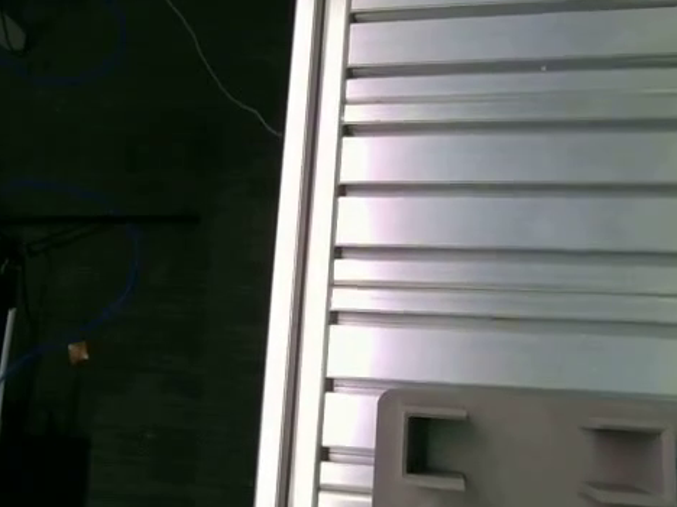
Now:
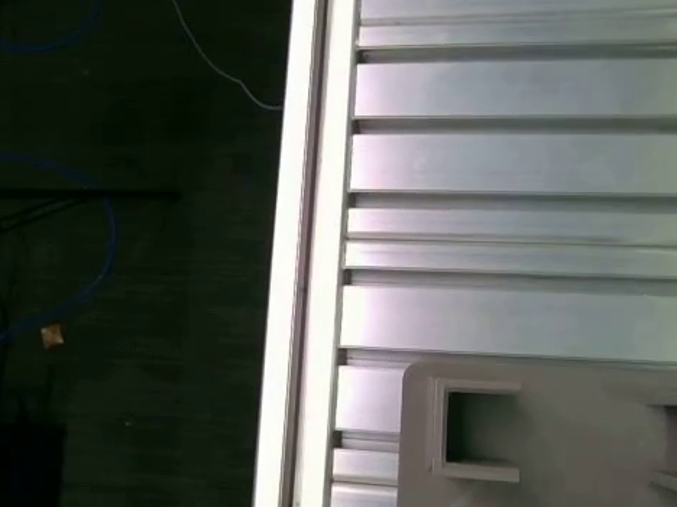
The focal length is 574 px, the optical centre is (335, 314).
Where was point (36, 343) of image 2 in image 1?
[64, 359]
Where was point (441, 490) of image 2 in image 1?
[410, 497]
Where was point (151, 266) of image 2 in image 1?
[171, 286]
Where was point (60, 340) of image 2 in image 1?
[85, 356]
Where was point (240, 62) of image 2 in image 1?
[256, 93]
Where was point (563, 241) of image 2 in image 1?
[515, 288]
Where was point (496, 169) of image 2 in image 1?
[459, 227]
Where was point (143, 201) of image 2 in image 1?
[164, 225]
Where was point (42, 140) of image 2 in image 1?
[71, 168]
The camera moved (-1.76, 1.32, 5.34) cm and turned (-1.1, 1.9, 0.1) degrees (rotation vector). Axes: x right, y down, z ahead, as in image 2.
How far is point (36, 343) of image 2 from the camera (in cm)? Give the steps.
Same point in image 1: (64, 359)
Lens distortion: small
With the camera's turn undone = (64, 359) rotated by (1.1, -1.9, -0.1) degrees = (41, 349)
Shift in y = 349 − 343 = 6 px, too small to triangulate
Depth ≈ 110.9 cm
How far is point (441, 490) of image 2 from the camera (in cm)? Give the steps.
Same point in image 1: (410, 497)
Lens distortion: small
With the camera's turn undone = (410, 497) rotated by (1.1, -1.9, -0.1) degrees = (391, 484)
Shift in x = 391 − 441 = -50 px
Pixels from centre = 391 − 335 = 56 px
Depth = (focal length × move right − pixels from centre × move ahead) ÷ shift = (574 × (-1.76) − 56 × 5.34) ÷ (-50) = (-1010.24 − 299.04) ÷ (-50) = -1309.28 ÷ (-50) = 26.2 cm
